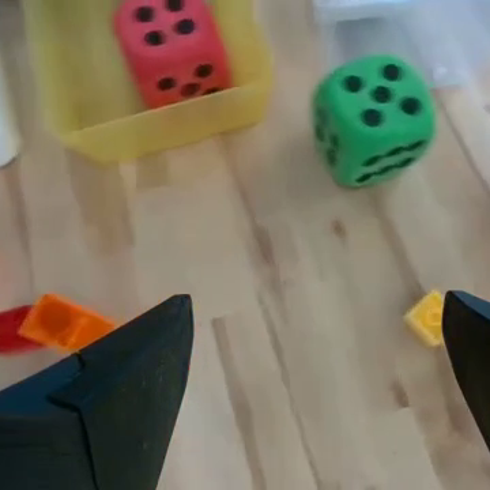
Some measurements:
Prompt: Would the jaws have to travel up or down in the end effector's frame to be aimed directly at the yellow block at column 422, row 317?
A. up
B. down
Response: B

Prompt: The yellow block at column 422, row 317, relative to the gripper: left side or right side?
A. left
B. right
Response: B

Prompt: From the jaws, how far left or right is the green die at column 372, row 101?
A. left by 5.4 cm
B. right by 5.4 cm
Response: B

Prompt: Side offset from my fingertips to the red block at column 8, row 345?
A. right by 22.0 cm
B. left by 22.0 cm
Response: B

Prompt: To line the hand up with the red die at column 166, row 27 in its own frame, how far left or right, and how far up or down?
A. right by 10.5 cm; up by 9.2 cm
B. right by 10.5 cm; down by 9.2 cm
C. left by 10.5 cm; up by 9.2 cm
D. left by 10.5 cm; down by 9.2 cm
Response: C

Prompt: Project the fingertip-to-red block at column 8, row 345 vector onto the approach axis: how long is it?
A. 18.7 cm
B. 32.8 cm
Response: A

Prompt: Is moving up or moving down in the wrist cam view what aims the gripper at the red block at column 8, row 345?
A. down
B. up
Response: A

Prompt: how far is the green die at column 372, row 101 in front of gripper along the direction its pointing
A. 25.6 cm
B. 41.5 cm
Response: A

